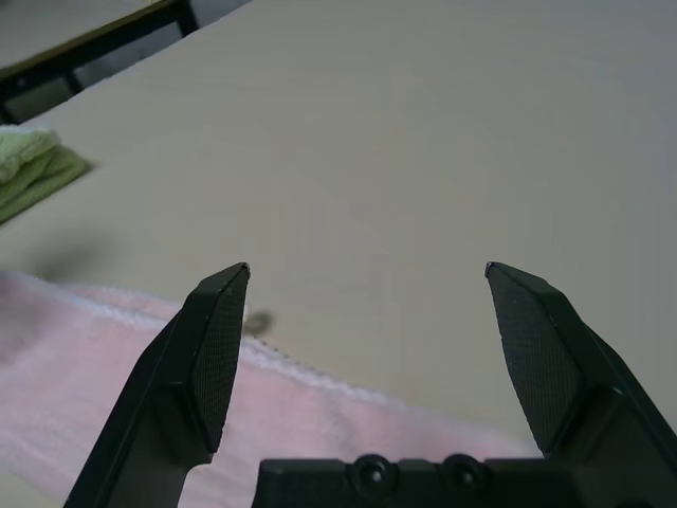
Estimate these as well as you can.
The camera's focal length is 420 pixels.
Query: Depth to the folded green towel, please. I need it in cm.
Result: 42.7 cm
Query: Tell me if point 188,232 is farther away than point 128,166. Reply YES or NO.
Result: NO
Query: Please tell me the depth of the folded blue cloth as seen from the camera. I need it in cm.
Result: This image doesn't seem to have a folded blue cloth in it.
